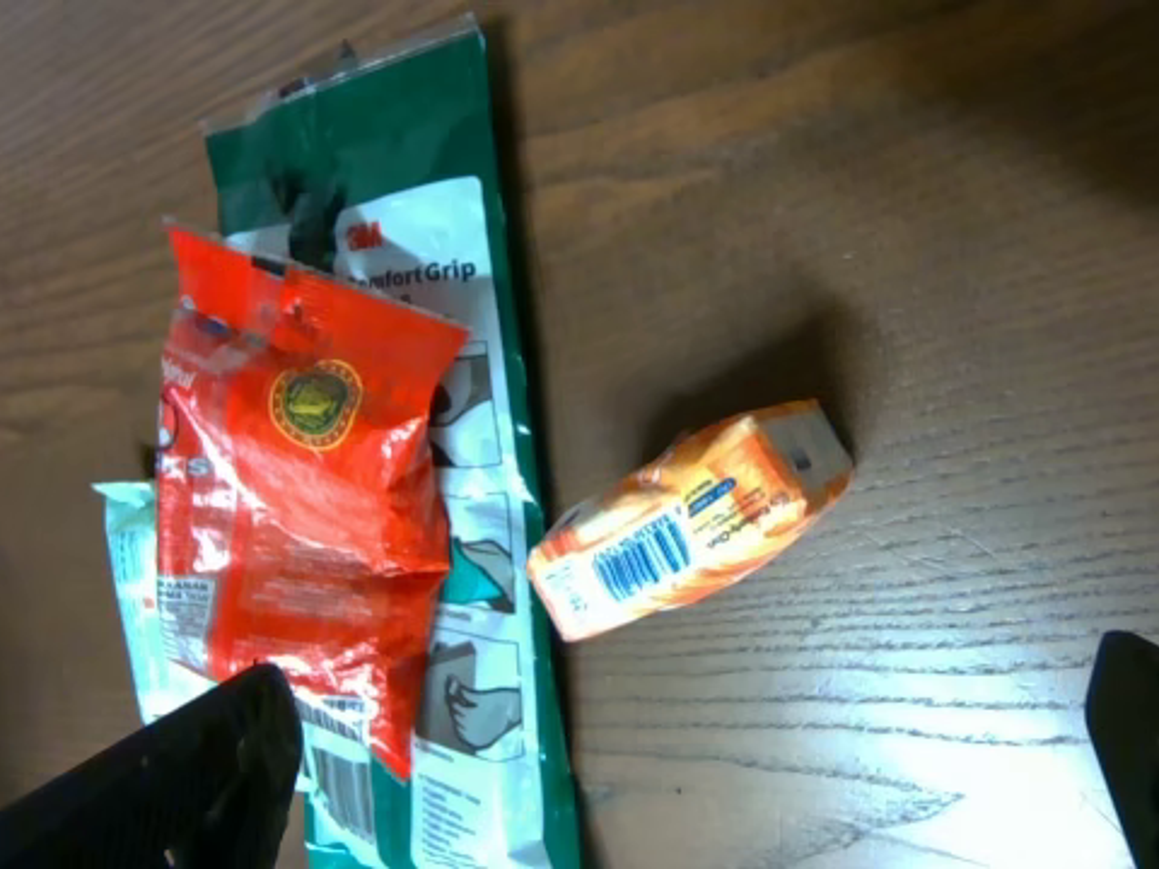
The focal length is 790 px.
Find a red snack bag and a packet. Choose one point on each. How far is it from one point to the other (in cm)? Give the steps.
Red snack bag: at (303, 510), depth ~ 22.8 cm
Packet: at (657, 544), depth ~ 17.8 cm
Difference in the image plane ~ 10.5 cm
Depth difference = 22.8 - 17.8 = 5.0 cm
Straight-line distance = sqrt(difference in the image plane**2 + depth difference**2) = sqrt(10.5**2 + 5.0**2) = 11.6 cm
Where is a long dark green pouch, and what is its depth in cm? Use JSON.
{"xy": [356, 165], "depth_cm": 25.4}
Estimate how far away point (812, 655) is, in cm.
22.2
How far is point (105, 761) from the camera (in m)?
0.069
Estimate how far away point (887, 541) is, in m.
0.209
